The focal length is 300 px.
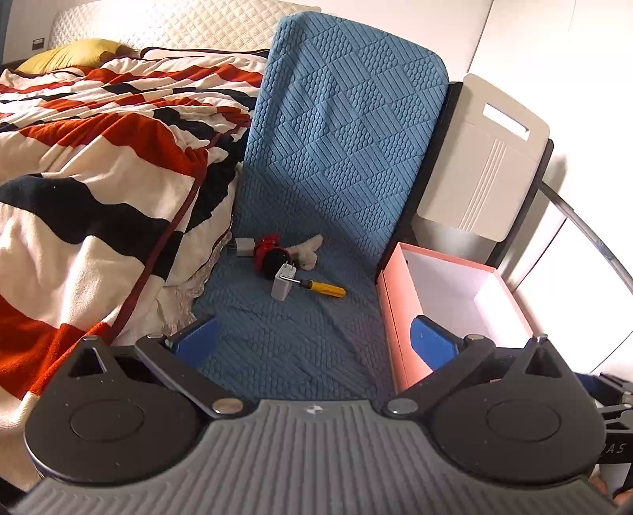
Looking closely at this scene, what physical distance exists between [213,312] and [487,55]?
155.7 cm

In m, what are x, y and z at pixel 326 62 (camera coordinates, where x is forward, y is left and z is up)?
(0.480, -0.019, 0.360)

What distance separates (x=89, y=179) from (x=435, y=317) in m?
0.737

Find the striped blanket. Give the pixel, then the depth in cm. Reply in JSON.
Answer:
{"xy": [99, 190], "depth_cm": 32.9}

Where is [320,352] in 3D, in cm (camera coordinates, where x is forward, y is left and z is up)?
(51.1, -0.6, -17.2)

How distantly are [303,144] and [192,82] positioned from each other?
0.647 metres

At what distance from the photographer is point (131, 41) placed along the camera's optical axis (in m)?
1.003

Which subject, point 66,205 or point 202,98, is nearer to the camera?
point 66,205

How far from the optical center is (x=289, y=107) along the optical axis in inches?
20.73

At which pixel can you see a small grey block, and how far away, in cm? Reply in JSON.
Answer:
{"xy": [243, 247], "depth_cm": 63.6}

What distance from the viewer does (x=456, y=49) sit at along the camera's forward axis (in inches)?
46.53

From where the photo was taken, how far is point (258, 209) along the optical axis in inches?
25.33

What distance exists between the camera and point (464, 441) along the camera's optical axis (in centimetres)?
4.7

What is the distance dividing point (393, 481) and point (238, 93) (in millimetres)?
1023

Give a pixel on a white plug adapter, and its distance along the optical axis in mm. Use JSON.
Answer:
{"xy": [282, 283], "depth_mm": 567}

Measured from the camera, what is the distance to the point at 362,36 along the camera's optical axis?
0.449 m

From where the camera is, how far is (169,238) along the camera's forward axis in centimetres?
38.3

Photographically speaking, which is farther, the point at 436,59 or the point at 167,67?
the point at 167,67

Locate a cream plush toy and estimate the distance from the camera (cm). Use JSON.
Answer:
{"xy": [307, 254], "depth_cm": 66.2}

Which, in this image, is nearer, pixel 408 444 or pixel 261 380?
pixel 408 444

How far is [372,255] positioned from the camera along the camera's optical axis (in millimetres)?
697

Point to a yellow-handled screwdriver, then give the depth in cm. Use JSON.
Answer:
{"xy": [325, 287], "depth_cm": 60.9}
